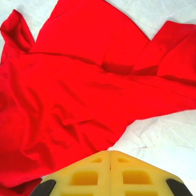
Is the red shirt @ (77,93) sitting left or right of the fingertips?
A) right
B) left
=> B
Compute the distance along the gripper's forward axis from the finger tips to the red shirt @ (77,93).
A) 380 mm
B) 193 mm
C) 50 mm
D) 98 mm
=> B
